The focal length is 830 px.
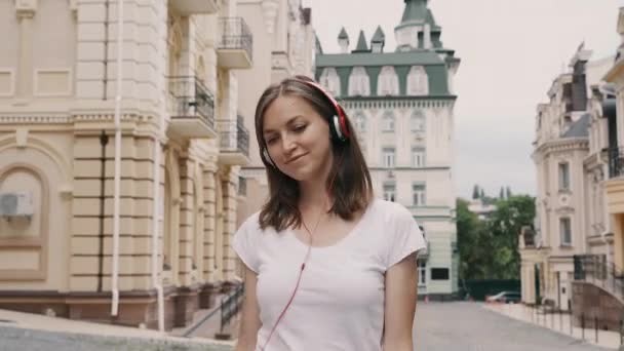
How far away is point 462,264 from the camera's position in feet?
245

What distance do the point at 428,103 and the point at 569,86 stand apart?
49.2 ft

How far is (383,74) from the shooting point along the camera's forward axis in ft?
192

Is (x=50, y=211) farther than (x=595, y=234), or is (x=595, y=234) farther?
(x=595, y=234)

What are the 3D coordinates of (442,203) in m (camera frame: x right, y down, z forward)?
(8.89, 1.92, 56.50)

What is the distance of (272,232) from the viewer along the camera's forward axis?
8.11 ft

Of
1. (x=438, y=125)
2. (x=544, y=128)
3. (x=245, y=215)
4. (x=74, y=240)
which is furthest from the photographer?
(x=438, y=125)

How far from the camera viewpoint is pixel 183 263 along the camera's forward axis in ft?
65.6

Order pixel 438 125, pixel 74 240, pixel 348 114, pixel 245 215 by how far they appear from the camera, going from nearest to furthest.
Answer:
pixel 348 114, pixel 74 240, pixel 245 215, pixel 438 125

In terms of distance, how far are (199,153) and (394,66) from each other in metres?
38.2

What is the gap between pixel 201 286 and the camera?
73.1ft

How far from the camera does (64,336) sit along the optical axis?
12734mm

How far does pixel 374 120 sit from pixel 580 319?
94.5 feet

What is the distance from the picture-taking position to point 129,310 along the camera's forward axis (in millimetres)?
16297

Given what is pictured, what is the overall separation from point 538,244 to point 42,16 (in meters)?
38.6

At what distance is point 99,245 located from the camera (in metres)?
16.5

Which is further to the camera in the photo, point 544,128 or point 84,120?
point 544,128

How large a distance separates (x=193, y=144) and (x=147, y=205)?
4768mm

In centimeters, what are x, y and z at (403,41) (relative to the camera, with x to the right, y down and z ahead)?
(766, -1116, 6931)

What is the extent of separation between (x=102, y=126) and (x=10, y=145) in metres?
2.13

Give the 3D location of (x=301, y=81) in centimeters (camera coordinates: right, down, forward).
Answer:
(-3, -27, 242)

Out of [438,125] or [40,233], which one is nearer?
[40,233]

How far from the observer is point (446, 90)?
5753 cm
